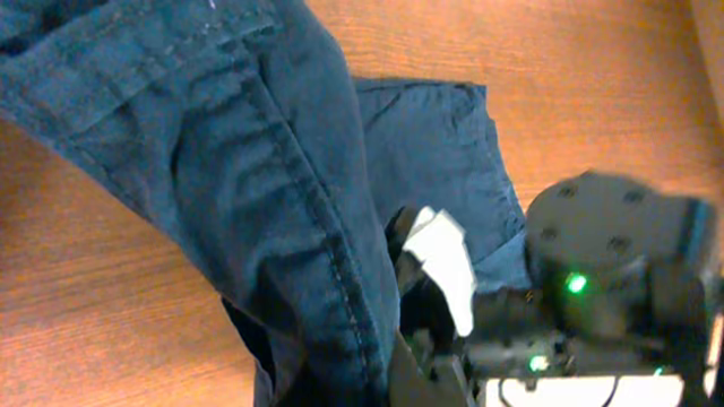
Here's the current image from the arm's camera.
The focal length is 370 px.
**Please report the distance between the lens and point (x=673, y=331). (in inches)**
The camera is 6.4 in from point (x=673, y=331).

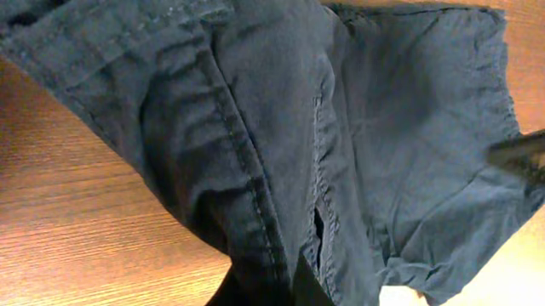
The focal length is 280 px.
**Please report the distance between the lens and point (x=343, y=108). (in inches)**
The camera is 10.3 in from point (x=343, y=108).

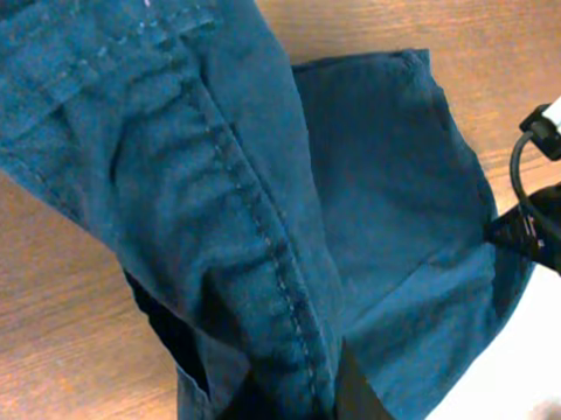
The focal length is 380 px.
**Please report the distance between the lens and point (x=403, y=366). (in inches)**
The camera is 11.8 in from point (x=403, y=366).

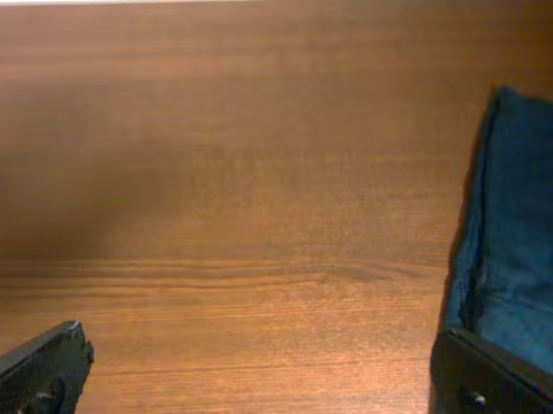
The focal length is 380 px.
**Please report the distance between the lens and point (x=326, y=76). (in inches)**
The camera is 19.1 in from point (x=326, y=76).

